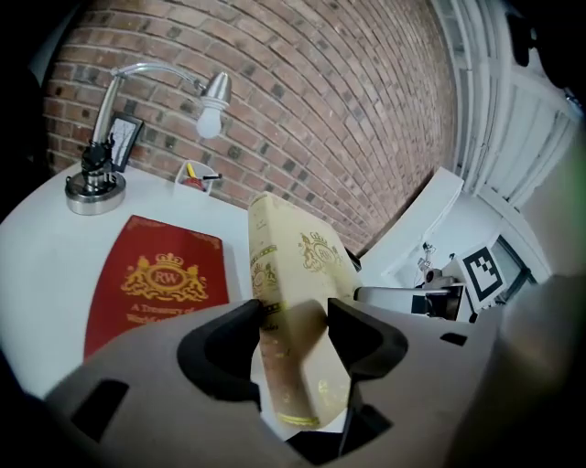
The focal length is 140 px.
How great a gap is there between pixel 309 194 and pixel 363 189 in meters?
0.358

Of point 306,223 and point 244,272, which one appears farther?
point 244,272

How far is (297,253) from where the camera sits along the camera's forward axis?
110 mm

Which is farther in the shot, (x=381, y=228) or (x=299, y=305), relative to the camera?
(x=381, y=228)

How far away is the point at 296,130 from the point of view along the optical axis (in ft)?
1.317

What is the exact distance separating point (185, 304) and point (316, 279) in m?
0.154

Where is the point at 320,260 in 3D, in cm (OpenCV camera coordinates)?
(2.4, 2.5, 12.1)

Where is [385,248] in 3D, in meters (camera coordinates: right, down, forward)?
(0.831, 0.137, 1.103)

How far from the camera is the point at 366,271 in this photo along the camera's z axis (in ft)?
3.872

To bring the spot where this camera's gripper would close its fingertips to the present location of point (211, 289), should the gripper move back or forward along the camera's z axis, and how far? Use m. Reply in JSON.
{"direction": "forward", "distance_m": 0.054}

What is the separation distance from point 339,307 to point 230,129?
0.480m

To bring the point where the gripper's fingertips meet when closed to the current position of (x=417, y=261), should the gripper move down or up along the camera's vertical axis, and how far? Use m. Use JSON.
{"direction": "down", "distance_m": 0.364}

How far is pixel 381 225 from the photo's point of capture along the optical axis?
112.9cm

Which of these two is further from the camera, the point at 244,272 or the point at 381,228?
the point at 381,228

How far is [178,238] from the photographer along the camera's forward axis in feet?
0.603

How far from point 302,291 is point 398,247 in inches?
51.07

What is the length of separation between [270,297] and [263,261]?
2.6cm

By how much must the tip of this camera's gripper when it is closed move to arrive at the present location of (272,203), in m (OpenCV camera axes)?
(-0.028, -0.082, 0.019)

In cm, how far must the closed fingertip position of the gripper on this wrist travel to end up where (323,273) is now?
2.6

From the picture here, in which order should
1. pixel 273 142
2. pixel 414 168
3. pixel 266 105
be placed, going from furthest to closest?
pixel 414 168 → pixel 273 142 → pixel 266 105

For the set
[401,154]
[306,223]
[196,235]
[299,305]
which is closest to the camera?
[299,305]

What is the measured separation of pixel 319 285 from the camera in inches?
4.18

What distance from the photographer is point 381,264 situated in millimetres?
1099

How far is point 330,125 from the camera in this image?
0.426 m

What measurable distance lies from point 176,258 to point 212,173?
0.323 metres

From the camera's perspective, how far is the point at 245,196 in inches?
19.42

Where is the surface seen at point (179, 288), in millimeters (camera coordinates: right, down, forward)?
(-140, 69, 136)
